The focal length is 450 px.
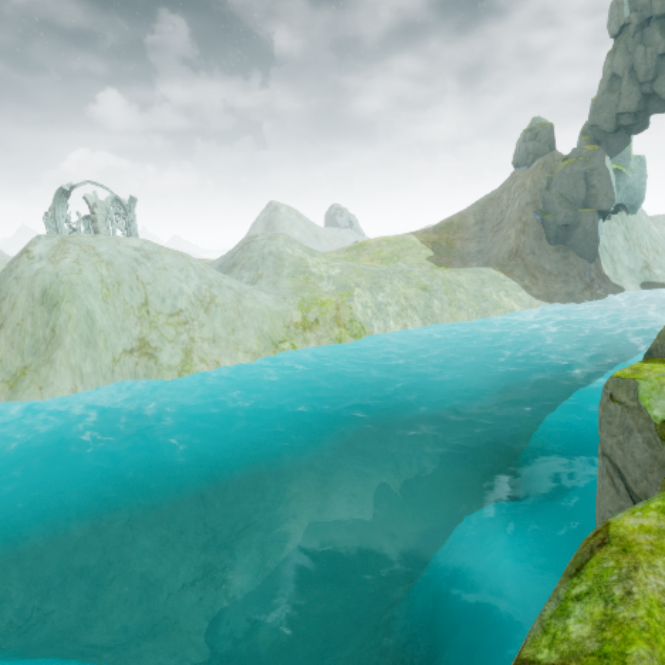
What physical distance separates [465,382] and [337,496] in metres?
12.4

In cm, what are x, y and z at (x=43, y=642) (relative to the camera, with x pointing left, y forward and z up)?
(962, 1628, -1035)

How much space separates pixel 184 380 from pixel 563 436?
2056 cm

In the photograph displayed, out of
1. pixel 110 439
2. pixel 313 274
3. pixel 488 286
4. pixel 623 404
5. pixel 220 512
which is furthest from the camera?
pixel 488 286

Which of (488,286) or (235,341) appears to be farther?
(488,286)

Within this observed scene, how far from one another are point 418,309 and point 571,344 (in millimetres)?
13312

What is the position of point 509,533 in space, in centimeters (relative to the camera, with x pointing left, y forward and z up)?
(-525, 1335, -591)

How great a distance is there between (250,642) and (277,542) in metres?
3.92

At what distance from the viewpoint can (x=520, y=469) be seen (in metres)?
21.6

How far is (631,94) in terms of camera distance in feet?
137

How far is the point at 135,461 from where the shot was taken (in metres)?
23.5

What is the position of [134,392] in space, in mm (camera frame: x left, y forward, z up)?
(11578, 27709, -3490)

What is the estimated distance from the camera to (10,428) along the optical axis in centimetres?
2481

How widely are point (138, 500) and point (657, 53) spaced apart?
54538 mm

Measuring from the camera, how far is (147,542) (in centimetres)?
2106

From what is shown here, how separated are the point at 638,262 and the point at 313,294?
3589 centimetres

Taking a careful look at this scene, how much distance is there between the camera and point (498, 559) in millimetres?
12330

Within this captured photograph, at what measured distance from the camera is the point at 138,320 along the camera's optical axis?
2884cm

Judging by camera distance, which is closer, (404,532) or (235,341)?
(404,532)

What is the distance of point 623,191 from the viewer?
44.4 m

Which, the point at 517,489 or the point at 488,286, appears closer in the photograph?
the point at 517,489

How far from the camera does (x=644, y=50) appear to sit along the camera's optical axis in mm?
40176

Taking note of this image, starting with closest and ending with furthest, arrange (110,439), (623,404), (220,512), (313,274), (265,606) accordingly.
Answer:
1. (623,404)
2. (265,606)
3. (220,512)
4. (110,439)
5. (313,274)
